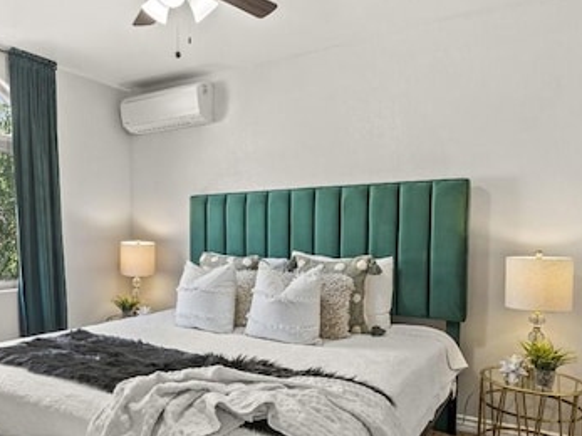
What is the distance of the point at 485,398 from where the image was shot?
321cm

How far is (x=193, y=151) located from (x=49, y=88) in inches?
48.7

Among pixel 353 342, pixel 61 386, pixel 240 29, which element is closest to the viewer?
pixel 61 386

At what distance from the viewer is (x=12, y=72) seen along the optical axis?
11.7 ft

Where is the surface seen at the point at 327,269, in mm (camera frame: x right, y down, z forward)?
(214, 327, 3217)

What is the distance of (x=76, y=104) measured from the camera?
4.15 metres

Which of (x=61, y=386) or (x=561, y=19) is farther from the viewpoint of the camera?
(x=561, y=19)

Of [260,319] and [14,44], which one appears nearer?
[260,319]

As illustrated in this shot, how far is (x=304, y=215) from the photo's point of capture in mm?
3717

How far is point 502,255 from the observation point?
327 cm

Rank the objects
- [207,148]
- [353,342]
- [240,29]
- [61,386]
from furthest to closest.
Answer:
[207,148], [240,29], [353,342], [61,386]

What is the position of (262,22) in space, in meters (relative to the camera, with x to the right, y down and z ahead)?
(-0.20, -1.21, 3.36)

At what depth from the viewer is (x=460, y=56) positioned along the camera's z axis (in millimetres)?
3452

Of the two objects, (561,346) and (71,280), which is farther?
(71,280)

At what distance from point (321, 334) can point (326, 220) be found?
97 centimetres

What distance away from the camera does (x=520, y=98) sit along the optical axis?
3287mm

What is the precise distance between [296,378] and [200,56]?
108 inches

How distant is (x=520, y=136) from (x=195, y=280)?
2.13m

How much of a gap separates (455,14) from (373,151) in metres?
0.92

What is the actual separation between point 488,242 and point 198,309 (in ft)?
5.99

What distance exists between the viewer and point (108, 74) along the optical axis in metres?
4.21

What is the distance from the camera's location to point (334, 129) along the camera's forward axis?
3798mm

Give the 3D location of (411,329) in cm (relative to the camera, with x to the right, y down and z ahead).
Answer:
(71, 69, 317)
